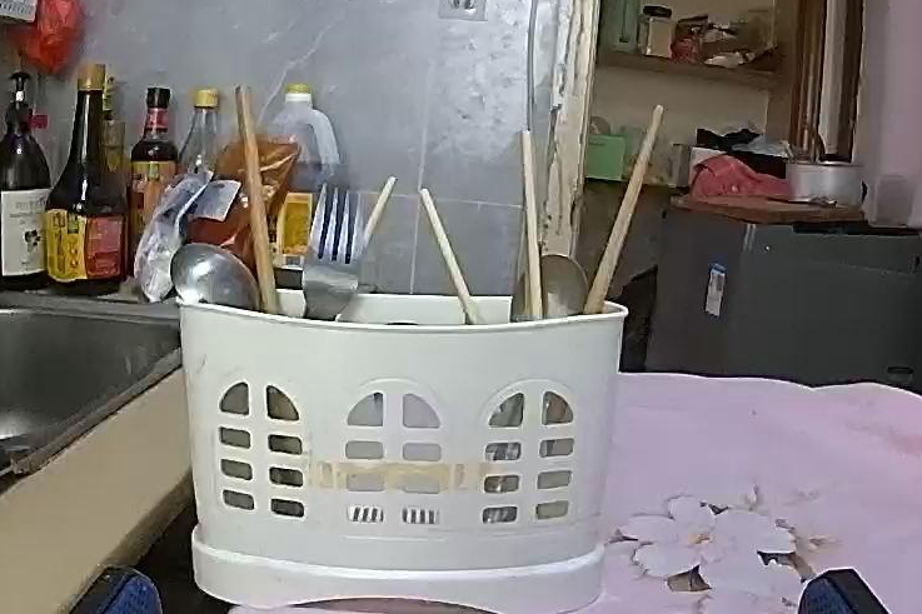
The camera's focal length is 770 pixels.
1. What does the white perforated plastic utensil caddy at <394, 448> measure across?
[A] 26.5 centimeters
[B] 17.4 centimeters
B
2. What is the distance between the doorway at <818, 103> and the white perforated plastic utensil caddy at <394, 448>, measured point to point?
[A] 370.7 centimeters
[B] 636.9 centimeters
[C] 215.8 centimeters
C
